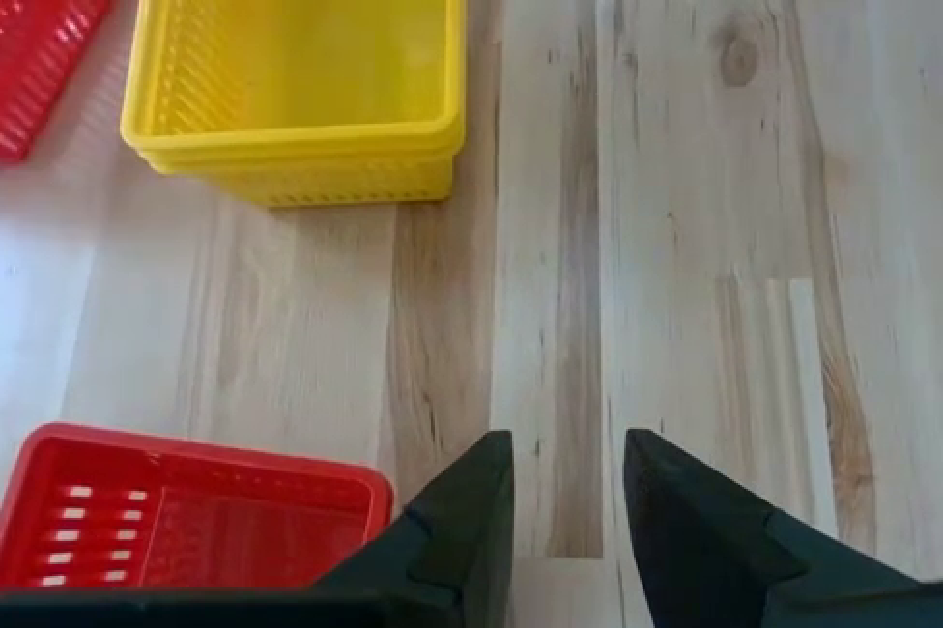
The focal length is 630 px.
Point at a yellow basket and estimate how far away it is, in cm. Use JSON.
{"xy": [292, 103], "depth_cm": 28.9}
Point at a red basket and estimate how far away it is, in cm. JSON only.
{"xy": [138, 511], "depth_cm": 22.9}
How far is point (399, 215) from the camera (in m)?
0.274
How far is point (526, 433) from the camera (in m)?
0.248
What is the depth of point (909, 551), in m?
0.232
